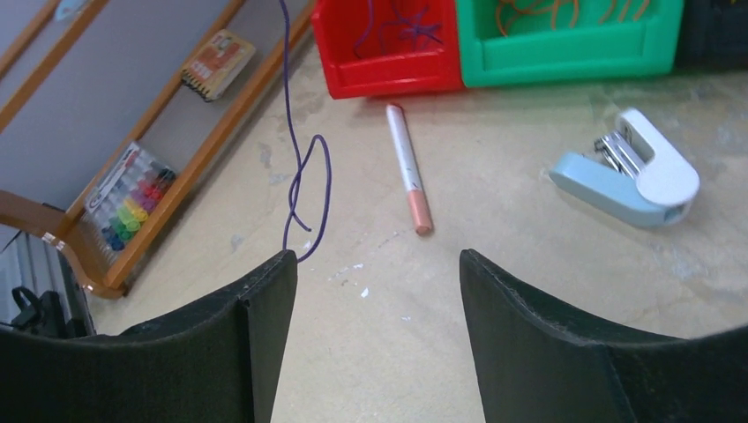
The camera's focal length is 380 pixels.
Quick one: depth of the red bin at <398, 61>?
Approx. 28.9cm.

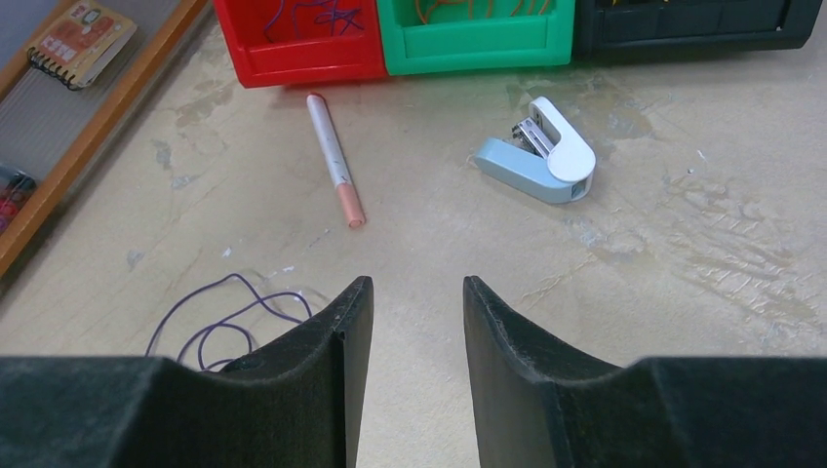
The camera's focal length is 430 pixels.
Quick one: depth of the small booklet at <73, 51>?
Approx. 39.6cm.

